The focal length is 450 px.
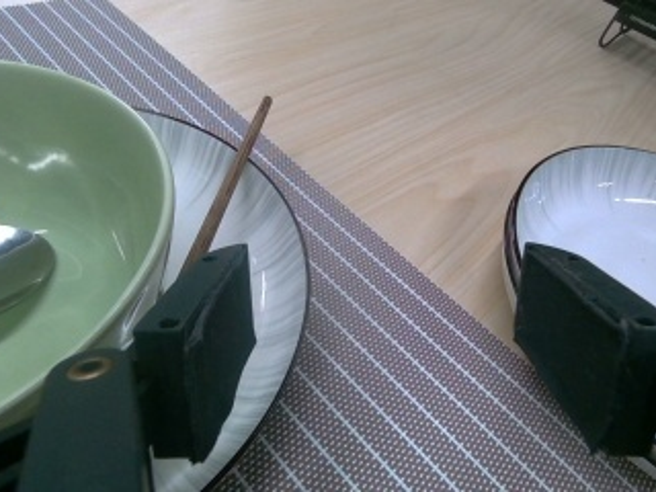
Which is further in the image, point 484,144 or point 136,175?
point 484,144

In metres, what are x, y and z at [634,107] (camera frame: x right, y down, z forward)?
(0.251, -0.114, 0.353)

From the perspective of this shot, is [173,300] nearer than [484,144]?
Yes

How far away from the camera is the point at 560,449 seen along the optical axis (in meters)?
0.165

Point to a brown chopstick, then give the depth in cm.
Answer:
(230, 179), 17.5 cm

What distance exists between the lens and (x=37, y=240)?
0.524ft

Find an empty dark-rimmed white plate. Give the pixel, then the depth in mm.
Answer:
(646, 216), 234 mm

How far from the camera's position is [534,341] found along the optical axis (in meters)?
0.090

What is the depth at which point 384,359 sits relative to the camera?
0.582 ft

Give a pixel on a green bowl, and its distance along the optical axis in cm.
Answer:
(31, 154), 15.0 cm

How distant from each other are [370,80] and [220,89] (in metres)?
0.103

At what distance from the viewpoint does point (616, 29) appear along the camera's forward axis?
44.6 centimetres

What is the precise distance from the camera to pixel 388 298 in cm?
19.6

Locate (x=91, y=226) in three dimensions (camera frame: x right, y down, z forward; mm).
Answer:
(-86, -7, 164)

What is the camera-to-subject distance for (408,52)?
1.135 ft

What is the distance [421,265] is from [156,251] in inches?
5.79

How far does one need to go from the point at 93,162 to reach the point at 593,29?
502mm

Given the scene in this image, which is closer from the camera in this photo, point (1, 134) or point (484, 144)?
point (1, 134)

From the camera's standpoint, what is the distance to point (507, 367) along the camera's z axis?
184 millimetres

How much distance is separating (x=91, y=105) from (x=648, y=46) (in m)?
0.534
